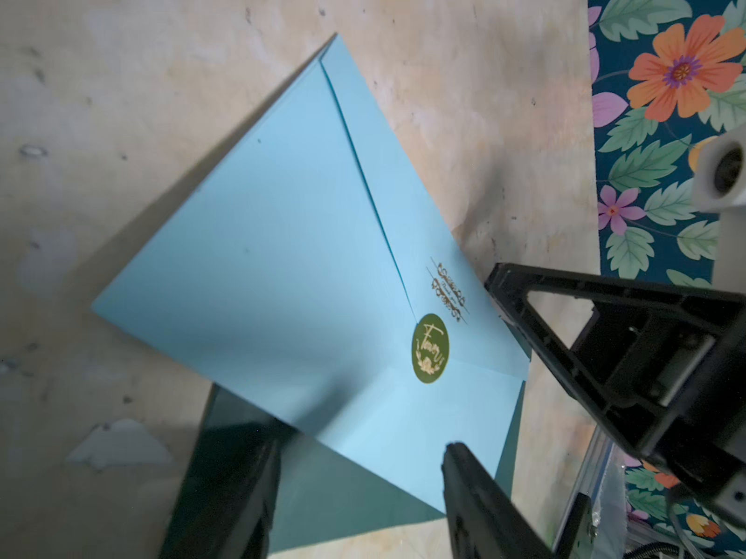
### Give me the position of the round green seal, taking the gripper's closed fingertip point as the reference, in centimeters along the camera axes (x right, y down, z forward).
(3.0, -2.0, 5.2)

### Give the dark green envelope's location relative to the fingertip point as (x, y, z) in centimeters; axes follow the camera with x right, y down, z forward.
(-1.1, 1.9, 1.7)

